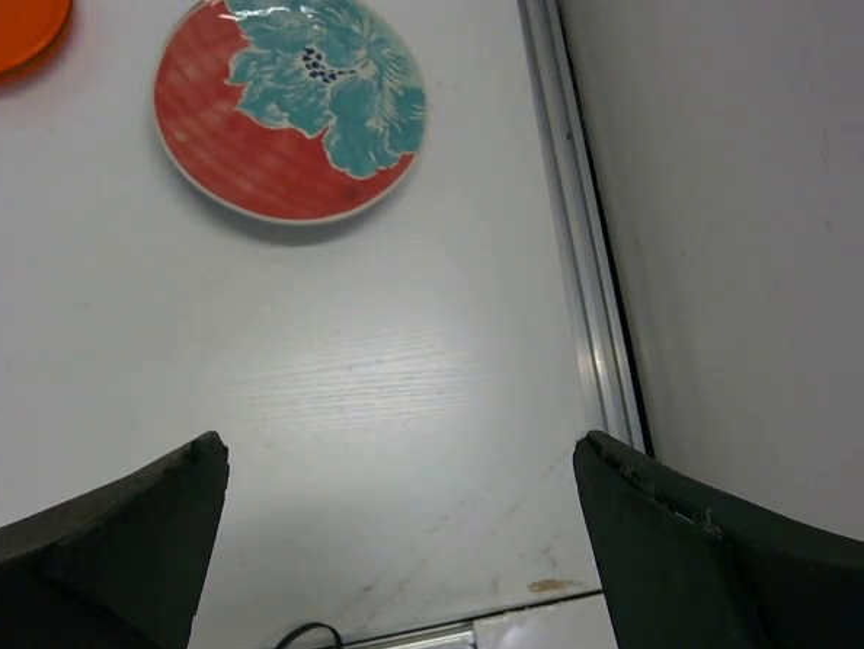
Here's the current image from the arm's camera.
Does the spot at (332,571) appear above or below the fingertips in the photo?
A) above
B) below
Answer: B) below
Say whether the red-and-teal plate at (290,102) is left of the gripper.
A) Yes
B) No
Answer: A) Yes
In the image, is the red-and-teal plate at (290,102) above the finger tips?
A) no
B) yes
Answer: B) yes
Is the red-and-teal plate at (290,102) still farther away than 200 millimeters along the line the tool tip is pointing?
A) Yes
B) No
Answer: A) Yes
